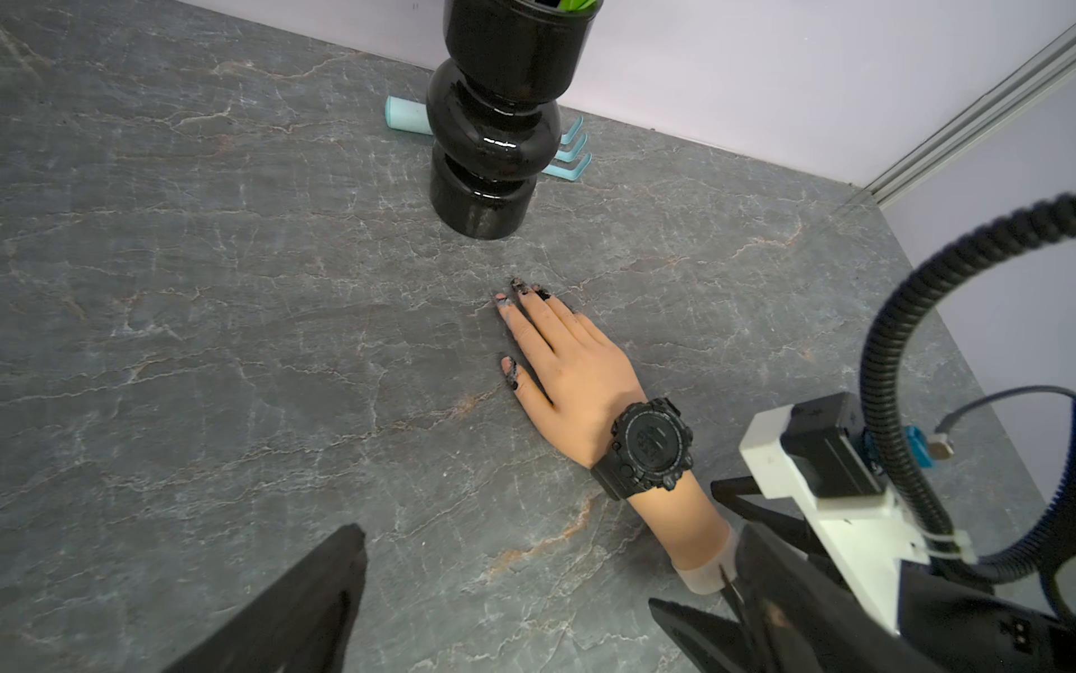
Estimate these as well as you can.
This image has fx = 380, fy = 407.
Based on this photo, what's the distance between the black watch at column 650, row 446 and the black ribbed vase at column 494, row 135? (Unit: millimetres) 225mm
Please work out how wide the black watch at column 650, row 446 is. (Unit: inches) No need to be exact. 3in
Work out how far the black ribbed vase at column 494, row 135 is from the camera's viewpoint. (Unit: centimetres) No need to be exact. 27cm
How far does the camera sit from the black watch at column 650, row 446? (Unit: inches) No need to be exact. 10in
